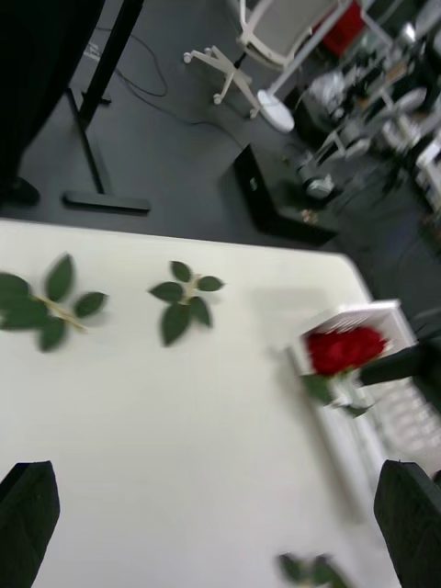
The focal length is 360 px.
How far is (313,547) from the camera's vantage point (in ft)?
1.64

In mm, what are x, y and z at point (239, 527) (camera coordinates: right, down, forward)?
(26, 293, 447)

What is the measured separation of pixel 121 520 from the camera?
1.222 feet

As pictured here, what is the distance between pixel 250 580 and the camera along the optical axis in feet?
1.39

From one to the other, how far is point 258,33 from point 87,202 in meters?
2.04

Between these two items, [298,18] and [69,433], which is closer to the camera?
[69,433]

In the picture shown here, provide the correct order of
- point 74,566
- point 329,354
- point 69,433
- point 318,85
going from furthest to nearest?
point 318,85 > point 329,354 > point 69,433 > point 74,566

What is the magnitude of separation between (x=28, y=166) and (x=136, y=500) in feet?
4.87

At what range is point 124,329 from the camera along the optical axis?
481 millimetres

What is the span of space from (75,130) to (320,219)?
160.9 centimetres

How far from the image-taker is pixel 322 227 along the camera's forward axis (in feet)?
8.09

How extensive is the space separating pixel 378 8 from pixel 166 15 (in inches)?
66.13

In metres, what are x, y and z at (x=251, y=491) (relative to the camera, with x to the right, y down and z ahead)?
(0.044, 0.267, 0.484)

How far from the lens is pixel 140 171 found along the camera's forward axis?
73.85 inches

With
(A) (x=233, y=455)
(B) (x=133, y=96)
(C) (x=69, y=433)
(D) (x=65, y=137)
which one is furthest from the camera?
(B) (x=133, y=96)

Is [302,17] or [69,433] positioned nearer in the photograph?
[69,433]

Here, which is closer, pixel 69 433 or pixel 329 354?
pixel 69 433

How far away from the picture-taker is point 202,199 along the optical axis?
2092 millimetres

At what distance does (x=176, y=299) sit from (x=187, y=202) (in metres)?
1.53

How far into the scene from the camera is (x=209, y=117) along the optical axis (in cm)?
261.6

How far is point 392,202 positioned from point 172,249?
13.852 ft

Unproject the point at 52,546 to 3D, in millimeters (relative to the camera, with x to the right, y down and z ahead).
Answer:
(-153, 233, 328)

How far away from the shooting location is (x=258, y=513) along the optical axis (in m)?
0.47
